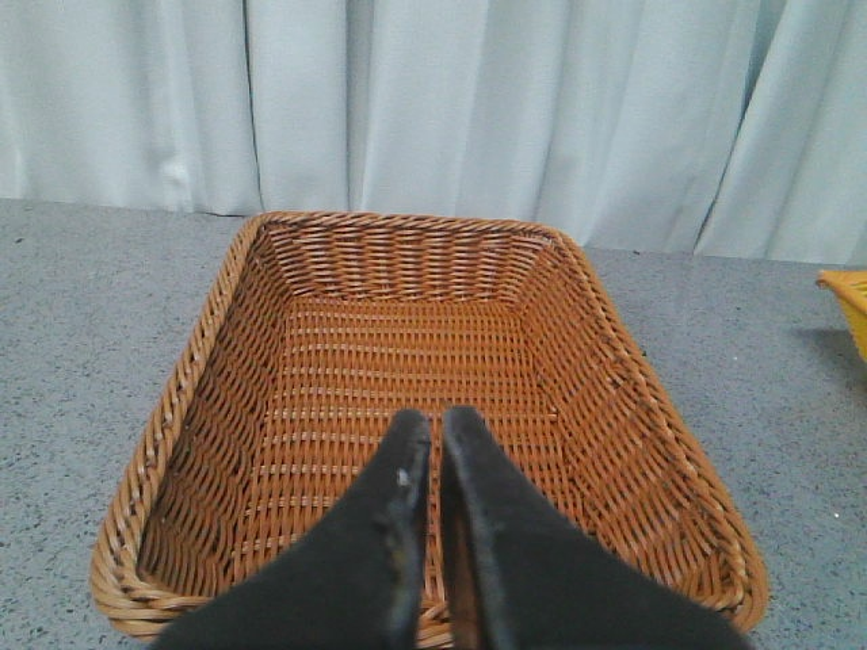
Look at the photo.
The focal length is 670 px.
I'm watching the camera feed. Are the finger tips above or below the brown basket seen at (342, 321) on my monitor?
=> below
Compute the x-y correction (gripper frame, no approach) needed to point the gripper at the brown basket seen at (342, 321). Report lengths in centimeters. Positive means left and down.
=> (+6.0, +10.8)
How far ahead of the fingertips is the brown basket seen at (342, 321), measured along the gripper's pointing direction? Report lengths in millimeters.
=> 338
